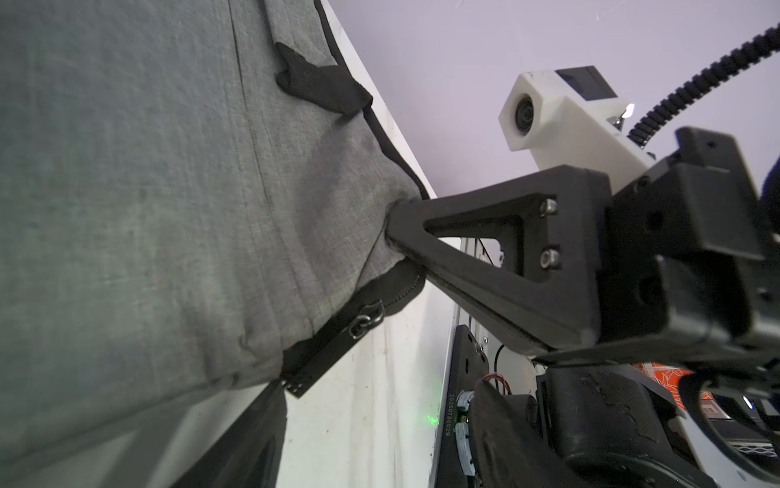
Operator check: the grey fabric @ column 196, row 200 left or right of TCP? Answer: Left.
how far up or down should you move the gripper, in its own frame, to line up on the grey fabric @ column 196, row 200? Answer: 60 millimeters up.
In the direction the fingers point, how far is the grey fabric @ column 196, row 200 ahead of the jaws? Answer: 20 millimeters.
